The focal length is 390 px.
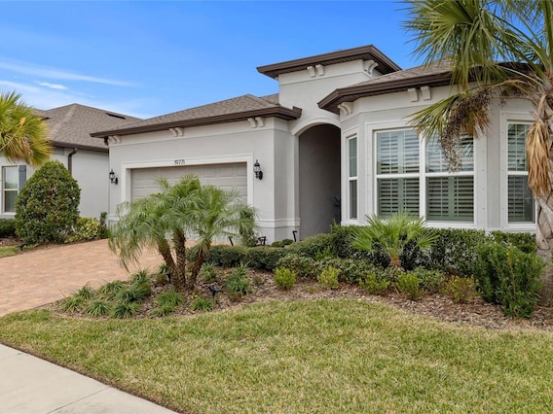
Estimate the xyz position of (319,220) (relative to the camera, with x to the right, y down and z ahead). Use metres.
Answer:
(1.46, 0.44, 12.98)

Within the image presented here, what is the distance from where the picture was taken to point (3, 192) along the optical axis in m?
16.1

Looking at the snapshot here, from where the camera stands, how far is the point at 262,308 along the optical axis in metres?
5.41

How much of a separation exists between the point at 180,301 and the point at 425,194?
5.41 meters

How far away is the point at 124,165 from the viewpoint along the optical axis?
46.0 ft

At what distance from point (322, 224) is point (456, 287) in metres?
7.66

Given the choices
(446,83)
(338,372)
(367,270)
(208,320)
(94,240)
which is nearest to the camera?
(338,372)

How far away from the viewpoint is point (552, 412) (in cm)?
285

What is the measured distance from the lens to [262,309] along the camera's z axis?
17.6 feet

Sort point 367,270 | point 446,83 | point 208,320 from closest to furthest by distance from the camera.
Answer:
point 208,320
point 367,270
point 446,83

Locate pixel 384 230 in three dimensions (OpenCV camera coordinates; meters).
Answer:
(1.84, 0.41, 6.57)

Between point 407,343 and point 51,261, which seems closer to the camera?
point 407,343

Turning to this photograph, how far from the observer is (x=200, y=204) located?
19.7ft

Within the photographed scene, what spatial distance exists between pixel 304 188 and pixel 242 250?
4913mm

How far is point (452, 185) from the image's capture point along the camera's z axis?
7950mm

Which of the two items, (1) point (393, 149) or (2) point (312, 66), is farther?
(2) point (312, 66)

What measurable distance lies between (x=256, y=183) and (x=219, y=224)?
18.3ft

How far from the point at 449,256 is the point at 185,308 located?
181 inches

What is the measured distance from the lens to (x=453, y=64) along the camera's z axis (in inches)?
249

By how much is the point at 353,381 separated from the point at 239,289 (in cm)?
308

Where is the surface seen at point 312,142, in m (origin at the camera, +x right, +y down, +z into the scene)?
(1.16, -2.10, 12.53)

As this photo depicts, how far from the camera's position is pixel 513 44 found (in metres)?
5.88
